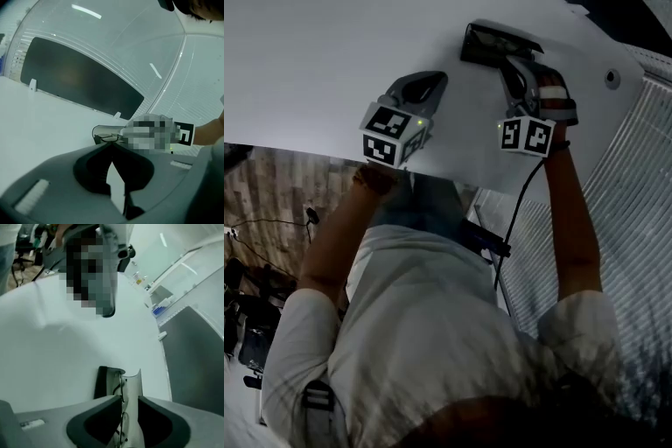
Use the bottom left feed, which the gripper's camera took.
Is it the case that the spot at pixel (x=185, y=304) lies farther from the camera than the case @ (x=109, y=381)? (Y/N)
Y
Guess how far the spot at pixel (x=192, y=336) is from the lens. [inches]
I'd estimate 11.0 inches.
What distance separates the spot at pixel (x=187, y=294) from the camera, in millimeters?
497 millimeters, roughly.
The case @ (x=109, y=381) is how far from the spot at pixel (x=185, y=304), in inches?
25.4 inches
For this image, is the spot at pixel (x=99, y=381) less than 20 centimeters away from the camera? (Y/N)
Y
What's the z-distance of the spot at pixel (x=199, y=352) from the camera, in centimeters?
About 21.2 centimeters from the camera.
